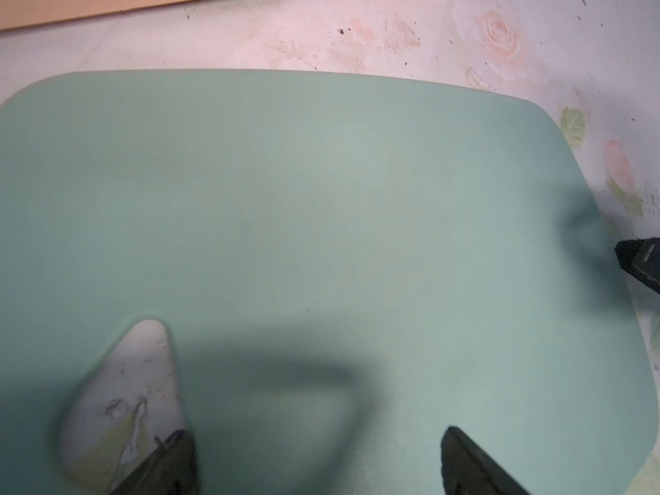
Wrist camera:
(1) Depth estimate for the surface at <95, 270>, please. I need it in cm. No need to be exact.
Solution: 9 centimetres.
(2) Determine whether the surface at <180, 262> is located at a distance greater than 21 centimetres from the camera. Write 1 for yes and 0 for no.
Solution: 0
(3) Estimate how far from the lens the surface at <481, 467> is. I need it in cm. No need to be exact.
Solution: 7 centimetres.
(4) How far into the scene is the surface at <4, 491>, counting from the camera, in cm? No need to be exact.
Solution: 7 centimetres.
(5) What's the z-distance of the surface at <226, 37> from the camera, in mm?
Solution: 135 millimetres.
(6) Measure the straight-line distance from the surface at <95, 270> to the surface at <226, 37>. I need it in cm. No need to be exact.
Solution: 11 centimetres.
